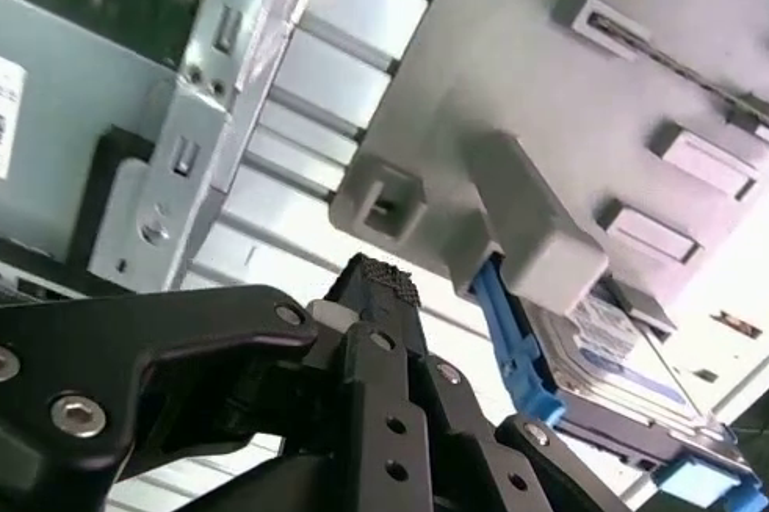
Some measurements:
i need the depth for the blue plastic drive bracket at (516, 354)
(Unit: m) 0.27 m
